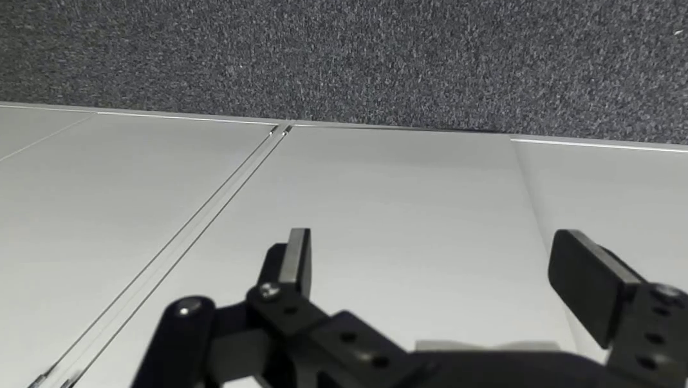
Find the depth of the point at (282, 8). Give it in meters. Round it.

approximately 1.22 meters

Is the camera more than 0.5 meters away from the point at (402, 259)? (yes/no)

yes

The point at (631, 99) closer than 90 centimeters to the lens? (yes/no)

no

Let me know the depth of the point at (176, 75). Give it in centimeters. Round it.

approximately 139 centimeters

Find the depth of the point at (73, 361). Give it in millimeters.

approximately 593 millimeters

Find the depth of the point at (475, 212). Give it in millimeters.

approximately 907 millimeters

